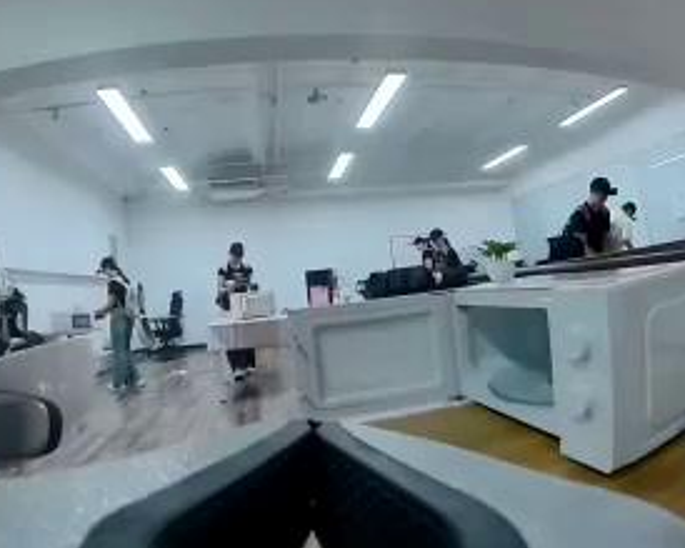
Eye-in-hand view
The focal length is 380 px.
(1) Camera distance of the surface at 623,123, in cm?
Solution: approximately 427.7 cm
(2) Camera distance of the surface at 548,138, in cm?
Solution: approximately 523.4 cm
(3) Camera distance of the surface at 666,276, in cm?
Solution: approximately 45.5 cm
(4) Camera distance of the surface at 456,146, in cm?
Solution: approximately 534.0 cm
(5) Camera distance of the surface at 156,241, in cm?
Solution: approximately 510.3 cm
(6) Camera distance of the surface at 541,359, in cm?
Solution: approximately 89.9 cm
